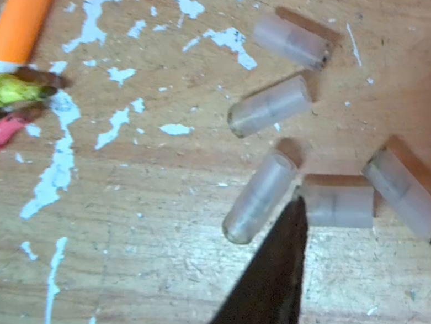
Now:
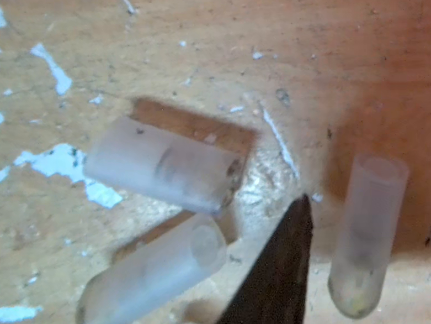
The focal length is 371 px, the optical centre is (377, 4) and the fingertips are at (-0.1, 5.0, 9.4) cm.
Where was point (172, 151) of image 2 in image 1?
[296, 32]
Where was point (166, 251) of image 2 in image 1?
[282, 88]
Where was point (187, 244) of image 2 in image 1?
[296, 84]
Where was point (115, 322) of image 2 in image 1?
[250, 123]
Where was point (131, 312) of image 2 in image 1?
[259, 119]
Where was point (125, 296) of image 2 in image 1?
[256, 109]
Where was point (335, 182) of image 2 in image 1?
[382, 72]
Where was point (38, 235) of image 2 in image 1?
[204, 80]
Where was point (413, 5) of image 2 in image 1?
out of view
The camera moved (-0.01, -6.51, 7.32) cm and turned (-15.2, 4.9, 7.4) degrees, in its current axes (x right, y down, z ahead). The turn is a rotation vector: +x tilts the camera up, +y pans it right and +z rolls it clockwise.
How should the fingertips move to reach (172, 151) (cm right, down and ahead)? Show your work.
Match in image 1: (296, 32)
Lens distortion: small
Corrected for the turn = (296, 32) rotated by (15.2, -4.9, -7.4) degrees = (259, -55)
Disparity in y = -55 - 151 = -206 px
Pixels from centre = -55 - 4 = -59 px
Depth = (focal length * move down - pixels from centre * move ahead) / disparity = (371 * (-6.51) - (-59) * 7.32) / (-206) = (-2415.21 - (-431.88)) / (-206) = -1983.33 / (-206) = 9.6 cm
Right of the camera ≈ -5.3 cm
Down from the camera ≈ 3.6 cm
Offset = (right, down, depth) - fingertips = (-5.3, 3.6, 9.6) - (-0.1, 5.0, 9.4) = (-5.2, -1.4, 0.2) cm
Between the fingers? no
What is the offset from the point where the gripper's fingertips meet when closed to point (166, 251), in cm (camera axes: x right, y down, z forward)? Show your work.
Match in image 1: (282, 88)
Lens distortion: small
Corrected for the turn = (282, 88) rotated by (15.2, -4.9, -7.4) degrees = (256, 3)
Disparity in y = 3 - 251 = -248 px
Pixels from centre = 3 - 4 = -1 px
Depth = (focal length * move down - pixels from centre * move ahead) / disparity = (371 * (-6.51) - (-1) * 7.32) / (-248) = (-2415.21 - (-7.32)) / (-248) = -2407.89 / (-248) = 9.7 cm
Right of the camera ≈ -5.5 cm
Down from the camera ≈ 6.1 cm
Offset = (right, down, depth) - fingertips = (-5.5, 6.1, 9.7) - (-0.1, 5.0, 9.4) = (-5.4, 1.1, 0.3) cm
Between the fingers? no
